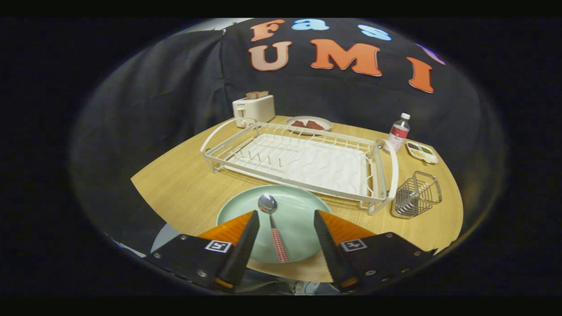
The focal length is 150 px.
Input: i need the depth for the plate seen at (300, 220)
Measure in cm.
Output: About 23.6 cm
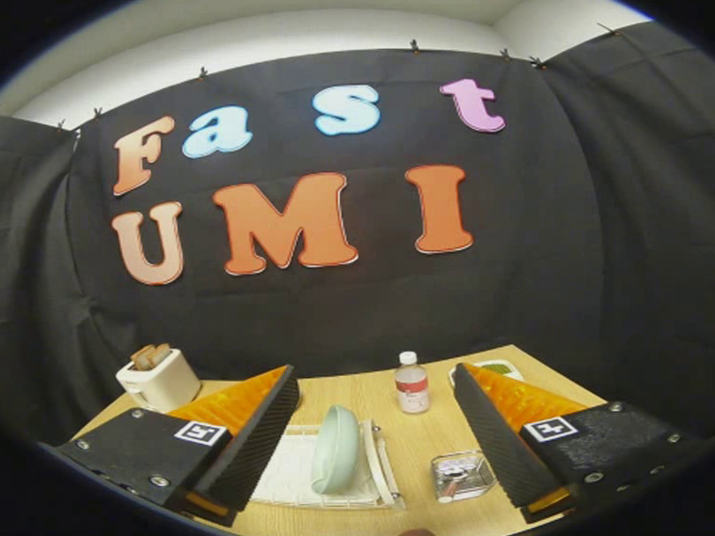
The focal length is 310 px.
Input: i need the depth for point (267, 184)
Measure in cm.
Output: About 77.0 cm
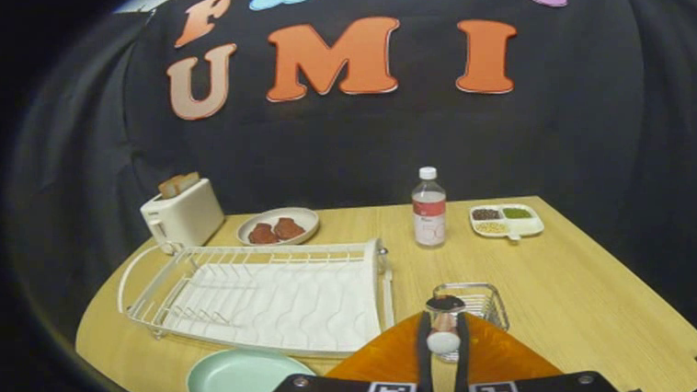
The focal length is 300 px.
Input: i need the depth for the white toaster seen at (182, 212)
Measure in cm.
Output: About 63.1 cm
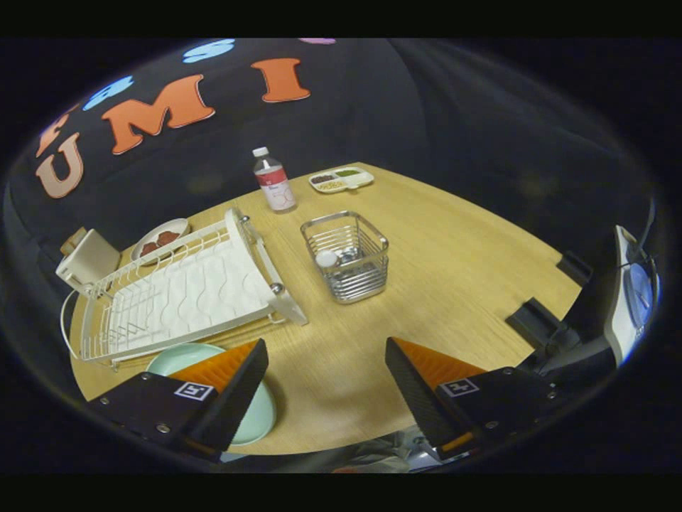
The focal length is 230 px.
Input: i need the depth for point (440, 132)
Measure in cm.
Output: About 75.5 cm
